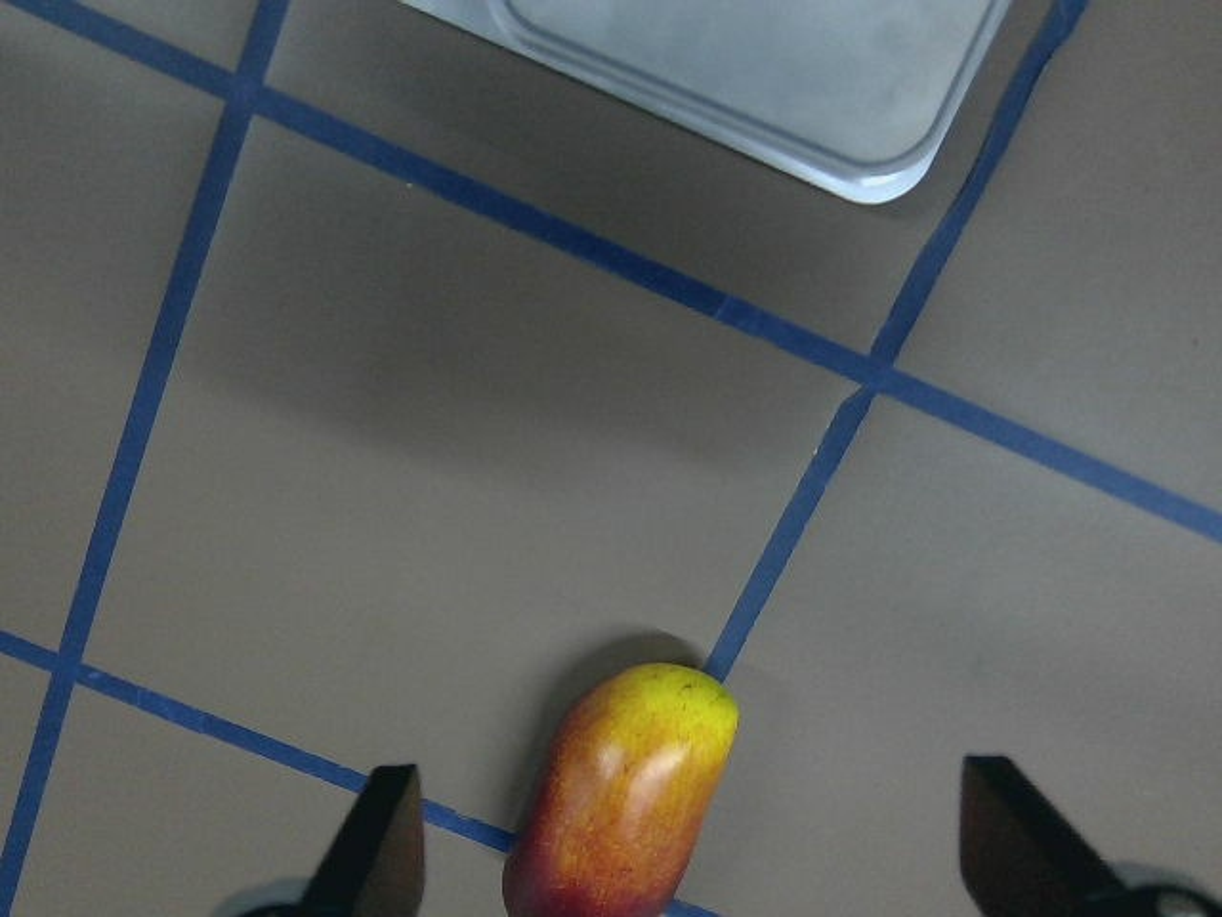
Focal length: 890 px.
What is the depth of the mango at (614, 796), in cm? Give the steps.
Actual size ≈ 5.7 cm
Edges: (545, 770), (698, 829)
Size in the image = √((698 - 545)² + (829 - 770)²) = 164 px
Distance = focal length × actual size / size in the image = 890 × 5.7 / 164 = 30.9 cm
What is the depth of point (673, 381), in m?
0.319
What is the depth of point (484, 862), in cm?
36.7
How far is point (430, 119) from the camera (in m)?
0.300
